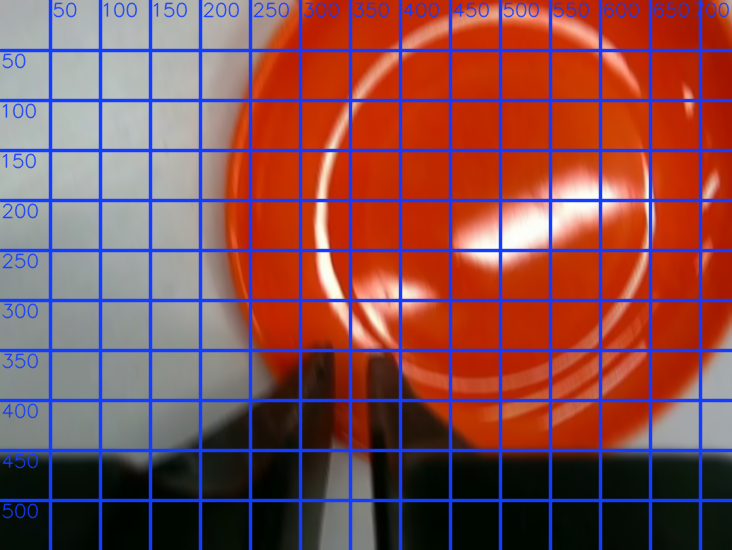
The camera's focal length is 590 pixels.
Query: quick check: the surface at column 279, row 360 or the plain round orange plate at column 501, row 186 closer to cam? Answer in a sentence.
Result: From the camera's viewpoint, the closer of the surface at column 279, row 360 and the plain round orange plate at column 501, row 186 is the surface at column 279, row 360.
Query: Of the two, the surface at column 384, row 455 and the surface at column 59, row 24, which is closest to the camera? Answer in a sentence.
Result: For the surface at column 384, row 455 versus the surface at column 59, row 24, closer to the camera is the surface at column 384, row 455.
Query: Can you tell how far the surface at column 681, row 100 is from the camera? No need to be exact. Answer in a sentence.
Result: Seen from the camera, the surface at column 681, row 100 lies at a depth of 19 cm.
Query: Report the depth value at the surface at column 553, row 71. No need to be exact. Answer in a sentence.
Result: Along the camera's viewing axis, the surface at column 553, row 71 is 18 cm out.
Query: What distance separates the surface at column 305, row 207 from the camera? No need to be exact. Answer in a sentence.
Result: Seen from the camera, the surface at column 305, row 207 lies at a depth of 15 cm.
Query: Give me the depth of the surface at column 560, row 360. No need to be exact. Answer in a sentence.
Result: The distance from the camera to the surface at column 560, row 360 comes out to 19 cm.
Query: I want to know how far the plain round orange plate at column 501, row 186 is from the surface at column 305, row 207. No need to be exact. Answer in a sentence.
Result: distance from the plain round orange plate at column 501, row 186 to the surface at column 305, row 207 is roughly 6 cm
